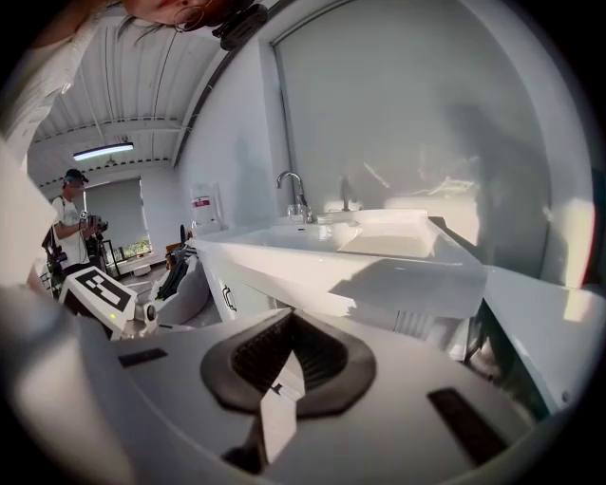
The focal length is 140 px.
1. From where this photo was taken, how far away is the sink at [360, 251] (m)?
0.266m
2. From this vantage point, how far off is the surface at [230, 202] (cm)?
122.2cm
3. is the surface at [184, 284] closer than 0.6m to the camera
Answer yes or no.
no
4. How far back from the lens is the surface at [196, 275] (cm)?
113.1cm
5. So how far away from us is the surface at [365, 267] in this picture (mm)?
141mm
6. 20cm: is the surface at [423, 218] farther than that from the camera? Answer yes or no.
yes
